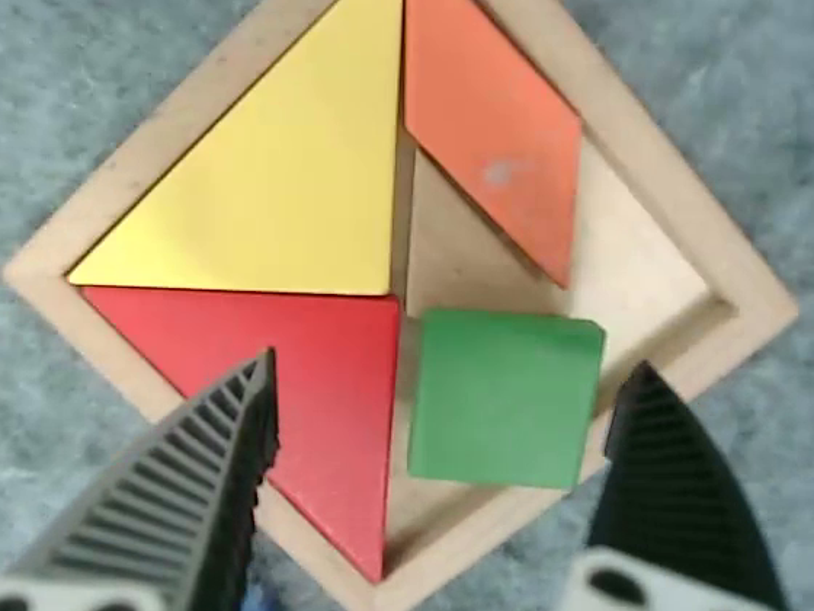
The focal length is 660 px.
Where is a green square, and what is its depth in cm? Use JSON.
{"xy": [509, 381], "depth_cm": 12.4}
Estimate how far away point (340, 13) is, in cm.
10.9
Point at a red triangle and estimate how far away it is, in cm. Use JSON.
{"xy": [335, 345], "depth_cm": 13.4}
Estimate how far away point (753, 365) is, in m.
0.135
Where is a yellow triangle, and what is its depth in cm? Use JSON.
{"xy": [279, 201], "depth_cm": 12.3}
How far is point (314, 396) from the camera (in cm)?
13.7
